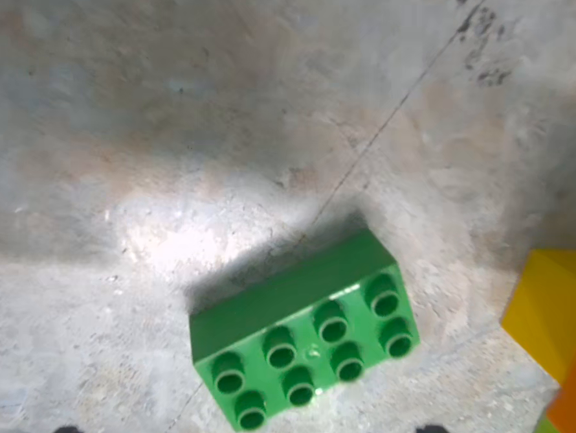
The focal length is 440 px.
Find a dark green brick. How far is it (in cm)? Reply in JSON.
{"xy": [301, 334], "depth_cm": 12.4}
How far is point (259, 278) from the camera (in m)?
0.138
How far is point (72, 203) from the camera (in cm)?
11.8
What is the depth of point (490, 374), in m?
0.175
